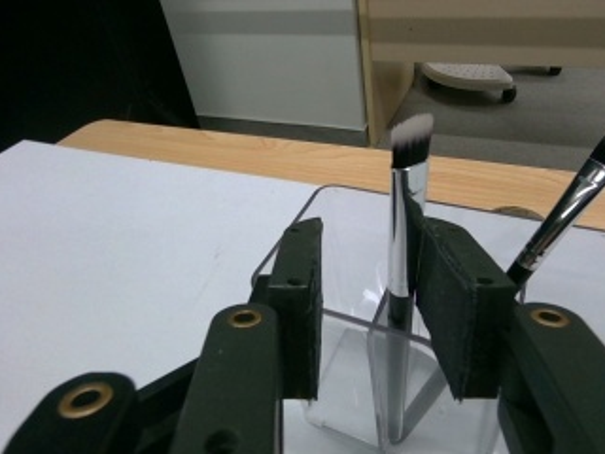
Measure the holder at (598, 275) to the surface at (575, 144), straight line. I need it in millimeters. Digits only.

1457

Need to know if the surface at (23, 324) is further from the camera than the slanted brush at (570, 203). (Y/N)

Y

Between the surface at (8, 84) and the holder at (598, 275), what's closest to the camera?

holder at (598, 275)

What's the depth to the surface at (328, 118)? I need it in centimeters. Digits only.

152.6

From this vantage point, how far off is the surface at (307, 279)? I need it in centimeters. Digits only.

8.1

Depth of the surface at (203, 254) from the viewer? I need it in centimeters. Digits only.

30.6

